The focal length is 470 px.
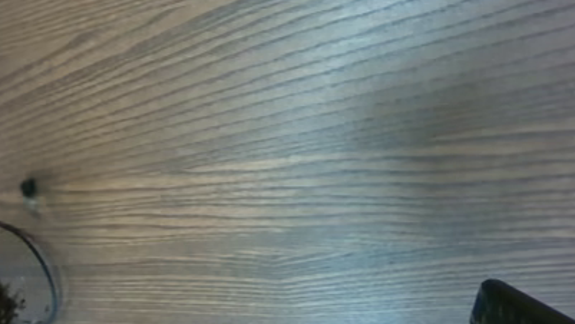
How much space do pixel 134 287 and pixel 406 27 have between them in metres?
0.297

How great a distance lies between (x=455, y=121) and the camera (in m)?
0.299

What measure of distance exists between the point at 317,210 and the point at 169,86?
0.142 m

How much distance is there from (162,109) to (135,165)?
0.053 meters

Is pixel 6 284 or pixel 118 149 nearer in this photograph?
pixel 118 149

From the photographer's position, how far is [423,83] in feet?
0.980

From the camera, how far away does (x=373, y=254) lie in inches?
13.13

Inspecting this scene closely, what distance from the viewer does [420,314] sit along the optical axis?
0.335 metres

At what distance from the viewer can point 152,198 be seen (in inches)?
14.51

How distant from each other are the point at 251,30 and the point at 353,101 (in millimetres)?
85

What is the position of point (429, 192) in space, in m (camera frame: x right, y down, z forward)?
(0.092, 0.020, 0.314)

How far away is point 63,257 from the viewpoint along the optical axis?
0.406 metres

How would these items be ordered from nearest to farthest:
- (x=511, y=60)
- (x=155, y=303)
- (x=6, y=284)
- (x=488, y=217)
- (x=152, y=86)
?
(x=511, y=60)
(x=488, y=217)
(x=152, y=86)
(x=155, y=303)
(x=6, y=284)

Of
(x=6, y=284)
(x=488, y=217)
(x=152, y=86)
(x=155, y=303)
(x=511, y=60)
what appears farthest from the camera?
(x=6, y=284)

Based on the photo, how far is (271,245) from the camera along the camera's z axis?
0.352 meters

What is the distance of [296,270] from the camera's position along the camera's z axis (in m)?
0.351

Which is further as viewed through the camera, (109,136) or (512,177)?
(109,136)

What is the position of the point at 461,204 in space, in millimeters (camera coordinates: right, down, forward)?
(110, 27, 311)

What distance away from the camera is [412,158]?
311mm

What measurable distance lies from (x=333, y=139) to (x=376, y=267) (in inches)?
3.72

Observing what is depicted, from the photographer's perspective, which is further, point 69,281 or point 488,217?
point 69,281

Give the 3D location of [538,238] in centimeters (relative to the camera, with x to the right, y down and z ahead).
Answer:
(15.4, 4.7, 30.4)

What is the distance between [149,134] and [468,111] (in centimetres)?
22.7
